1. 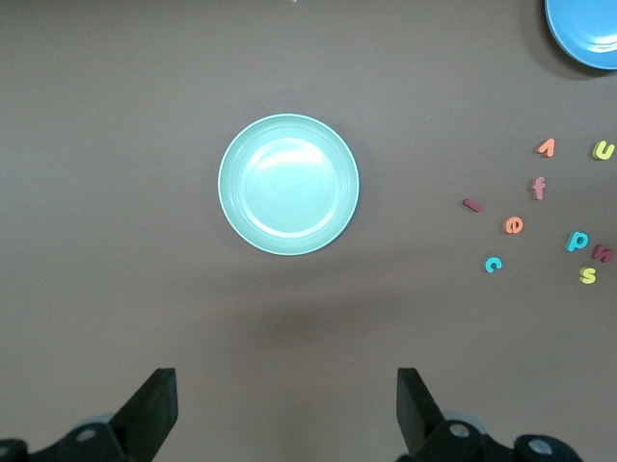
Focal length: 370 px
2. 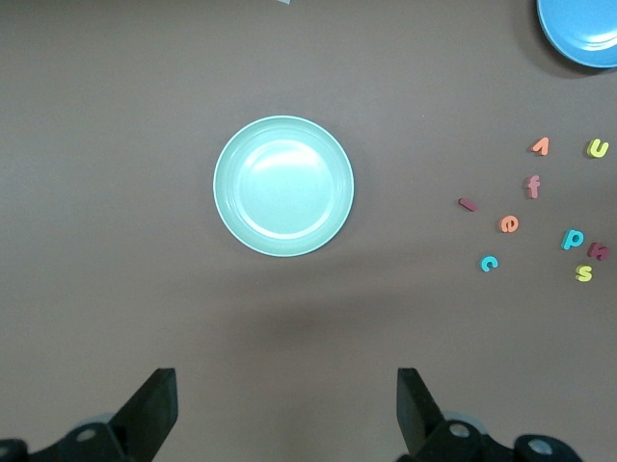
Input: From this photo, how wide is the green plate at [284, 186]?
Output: 19.8cm
